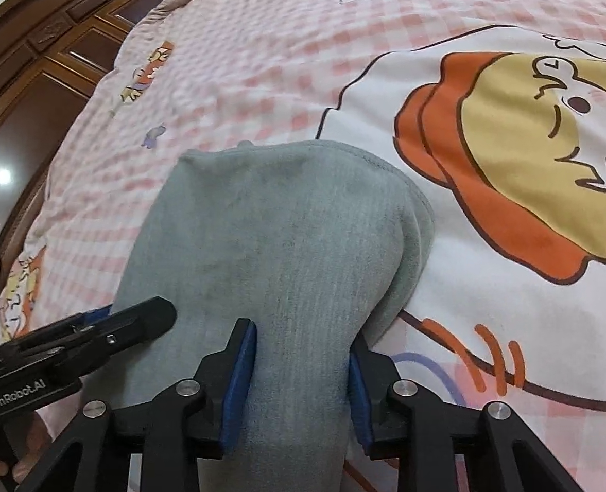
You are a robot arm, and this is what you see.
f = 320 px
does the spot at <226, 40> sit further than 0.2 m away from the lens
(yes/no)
Yes

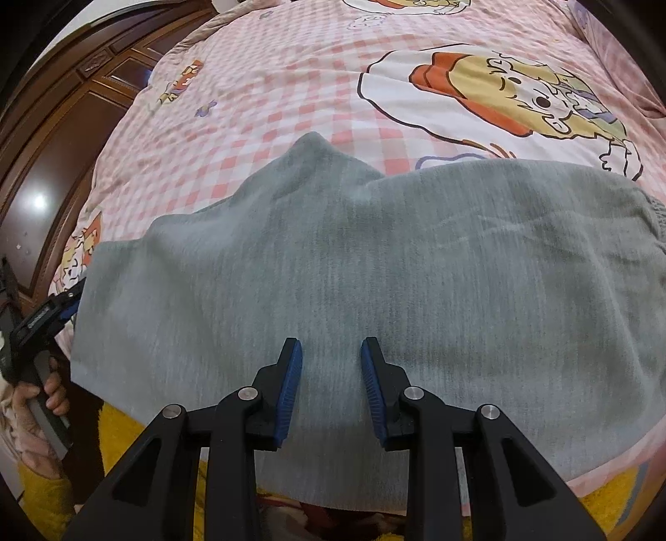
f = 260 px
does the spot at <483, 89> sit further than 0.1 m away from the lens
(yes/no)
Yes

